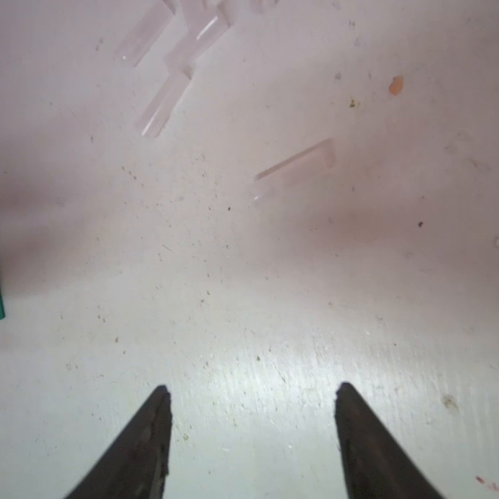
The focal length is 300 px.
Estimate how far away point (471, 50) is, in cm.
12.7
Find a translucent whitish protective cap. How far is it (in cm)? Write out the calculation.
Pixel: (146, 32)
Edges: (123, 61), (166, 4)
Size in pixels = √((166 - 123)² + (61 - 4)²) = 71 px
Real size ≈ 4.2 cm
Depth = focal length × real size / size in pixels = 300 × 4.2 / 71 = 17.7 cm
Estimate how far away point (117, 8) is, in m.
0.192
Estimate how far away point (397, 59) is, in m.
0.137
